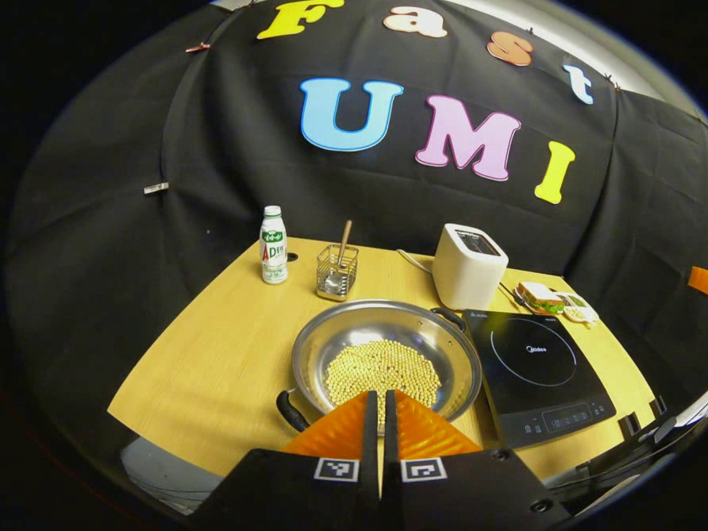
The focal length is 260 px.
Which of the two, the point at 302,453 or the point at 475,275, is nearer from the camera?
the point at 302,453

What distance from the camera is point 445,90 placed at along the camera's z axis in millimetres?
634

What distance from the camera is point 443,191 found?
0.837 metres

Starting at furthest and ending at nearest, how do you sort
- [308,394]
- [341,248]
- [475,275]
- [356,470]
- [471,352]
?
[341,248] → [475,275] → [471,352] → [308,394] → [356,470]

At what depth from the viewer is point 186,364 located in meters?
0.338

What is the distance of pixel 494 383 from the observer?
0.976 ft

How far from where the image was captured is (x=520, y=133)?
2.203ft

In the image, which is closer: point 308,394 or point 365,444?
point 365,444

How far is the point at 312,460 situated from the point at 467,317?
1.484ft

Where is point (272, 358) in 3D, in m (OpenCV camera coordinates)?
(-0.142, 0.174, 0.394)

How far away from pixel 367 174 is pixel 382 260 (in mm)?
343

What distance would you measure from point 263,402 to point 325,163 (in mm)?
798

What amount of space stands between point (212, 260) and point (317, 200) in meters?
0.481

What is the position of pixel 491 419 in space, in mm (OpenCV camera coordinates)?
(199, 264, 278)

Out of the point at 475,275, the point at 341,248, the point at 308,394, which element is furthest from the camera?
the point at 341,248

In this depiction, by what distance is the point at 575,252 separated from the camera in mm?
886

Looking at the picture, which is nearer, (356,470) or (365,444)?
(356,470)

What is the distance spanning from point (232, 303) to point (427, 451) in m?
0.525

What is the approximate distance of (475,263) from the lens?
0.493 metres

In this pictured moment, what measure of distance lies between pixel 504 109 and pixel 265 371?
3.604ft

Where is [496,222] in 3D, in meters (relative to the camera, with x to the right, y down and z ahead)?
(0.540, -0.195, 0.869)

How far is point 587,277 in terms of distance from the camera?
85.1 cm

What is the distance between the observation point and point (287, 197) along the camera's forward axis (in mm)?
856
